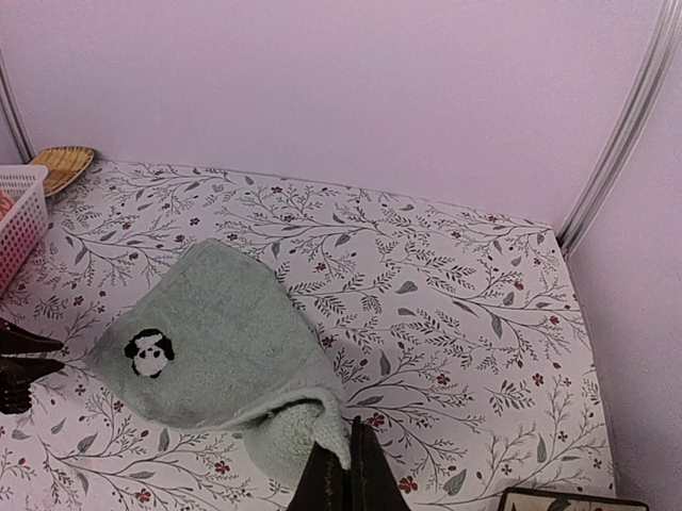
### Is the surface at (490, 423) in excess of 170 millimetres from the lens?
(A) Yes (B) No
A

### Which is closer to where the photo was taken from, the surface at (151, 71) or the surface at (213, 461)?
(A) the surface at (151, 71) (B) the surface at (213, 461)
B

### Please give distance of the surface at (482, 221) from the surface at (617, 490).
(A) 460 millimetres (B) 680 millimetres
A

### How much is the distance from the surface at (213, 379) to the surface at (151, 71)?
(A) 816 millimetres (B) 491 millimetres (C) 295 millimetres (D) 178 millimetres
B

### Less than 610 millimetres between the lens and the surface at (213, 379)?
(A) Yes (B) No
A

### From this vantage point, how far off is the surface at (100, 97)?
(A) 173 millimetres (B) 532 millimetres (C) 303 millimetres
B

